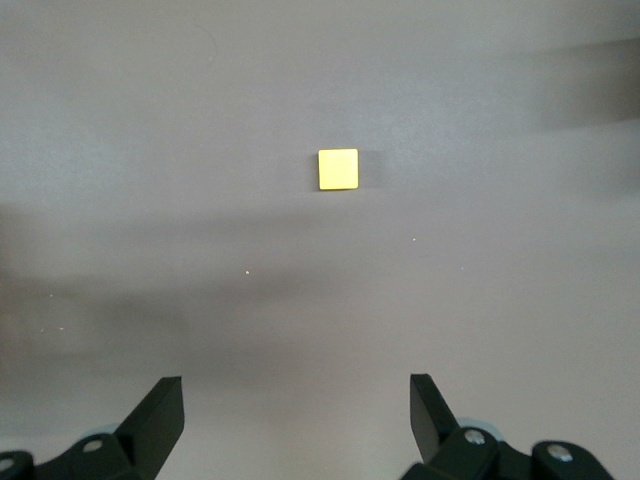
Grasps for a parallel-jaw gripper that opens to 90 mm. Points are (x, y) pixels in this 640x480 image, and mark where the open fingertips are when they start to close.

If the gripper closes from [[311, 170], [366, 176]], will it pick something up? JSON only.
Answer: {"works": true}

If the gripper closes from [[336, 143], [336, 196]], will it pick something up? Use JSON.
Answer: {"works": true}

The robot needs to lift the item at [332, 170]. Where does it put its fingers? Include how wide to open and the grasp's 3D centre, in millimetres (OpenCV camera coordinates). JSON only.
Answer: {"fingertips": [[313, 170], [363, 169]], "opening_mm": 68, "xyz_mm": [21, -96, 520]}

